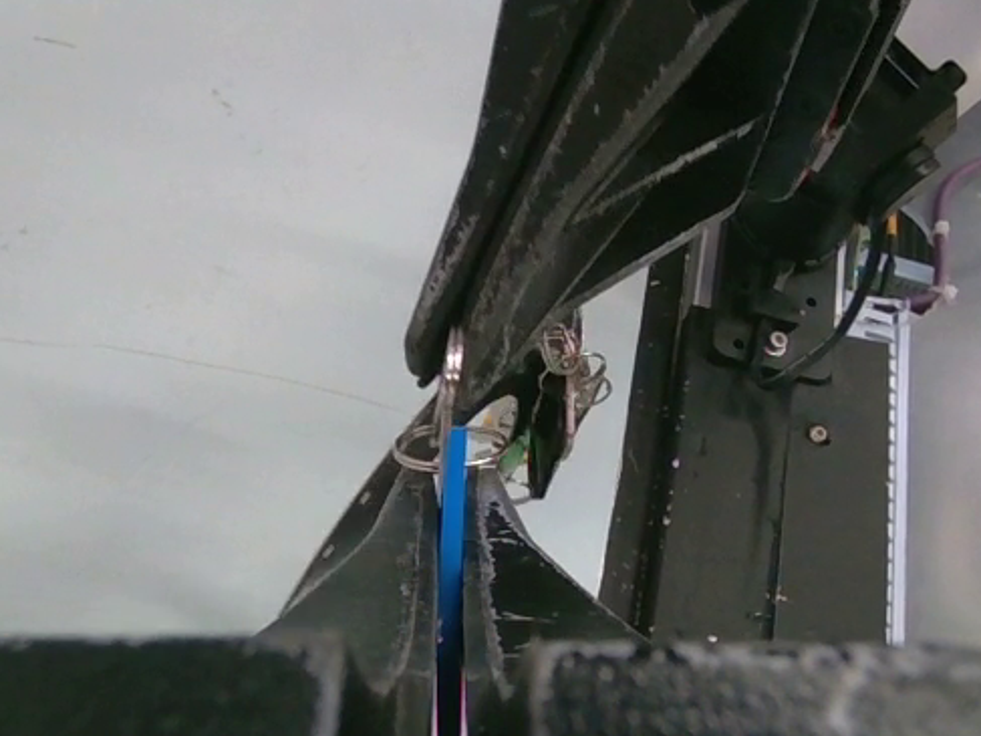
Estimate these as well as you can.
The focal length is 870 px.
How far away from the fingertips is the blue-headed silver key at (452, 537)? 4 cm
